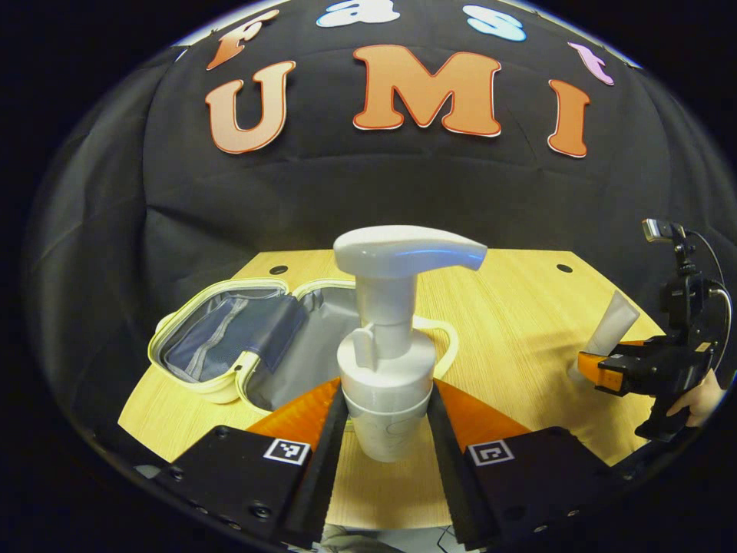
**Depth reading at pixel <332, 281>? In cm, please. Number only.**
50.1

**Which is closest to the camera between the pump bottle @ <389, 353> and pixel <529, 320>?**
pump bottle @ <389, 353>

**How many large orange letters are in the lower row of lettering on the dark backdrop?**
Three letters

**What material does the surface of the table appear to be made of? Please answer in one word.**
Wood

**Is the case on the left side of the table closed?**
No, the case is lying open.

**If I drew a straight line from pixel <376, 289> to the pump bottle @ <389, 353>, how long would it be? In cm, please. Number only.**
3.5

